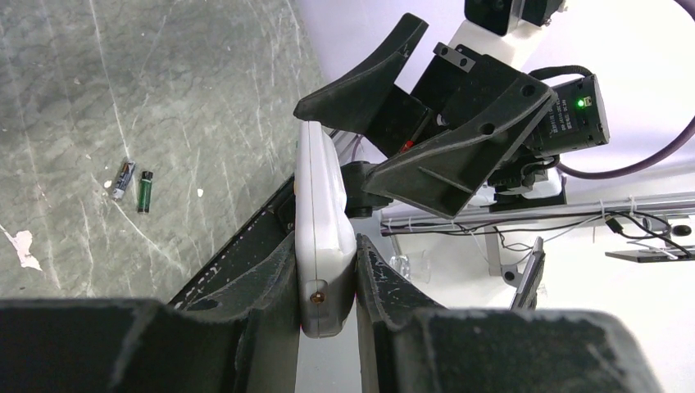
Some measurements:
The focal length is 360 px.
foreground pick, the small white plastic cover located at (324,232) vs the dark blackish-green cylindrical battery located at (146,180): the small white plastic cover
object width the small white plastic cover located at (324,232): 1.9 centimeters
